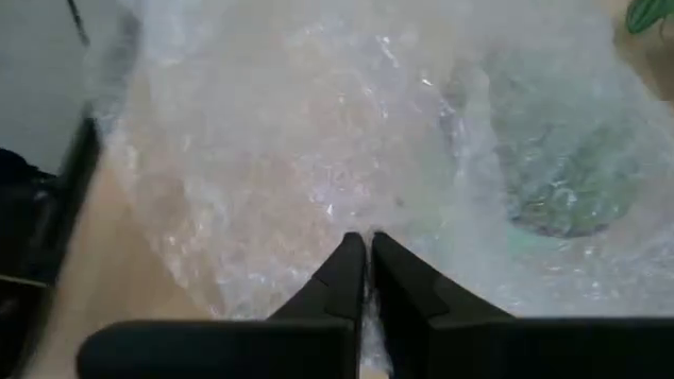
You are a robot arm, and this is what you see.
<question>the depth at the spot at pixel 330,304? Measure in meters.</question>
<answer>0.062 meters.</answer>
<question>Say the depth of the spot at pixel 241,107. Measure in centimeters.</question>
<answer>23.6 centimeters.</answer>
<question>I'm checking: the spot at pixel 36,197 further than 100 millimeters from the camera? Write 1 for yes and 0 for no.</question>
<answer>1</answer>
